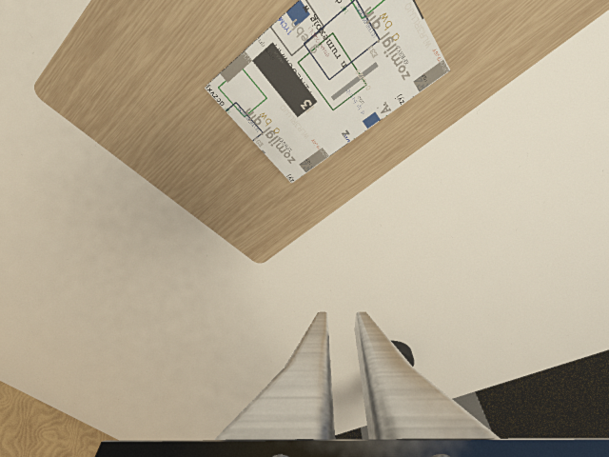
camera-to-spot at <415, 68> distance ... 35.9 centimeters.
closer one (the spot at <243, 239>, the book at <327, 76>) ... The book at <327, 76>.
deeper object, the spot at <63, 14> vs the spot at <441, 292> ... The spot at <441, 292>.
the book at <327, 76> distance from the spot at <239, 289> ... 32.5 centimeters.
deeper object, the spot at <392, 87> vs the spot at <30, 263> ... The spot at <30, 263>.
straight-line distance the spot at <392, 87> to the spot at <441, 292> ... 32.9 centimeters.
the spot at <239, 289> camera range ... 54.6 centimeters.
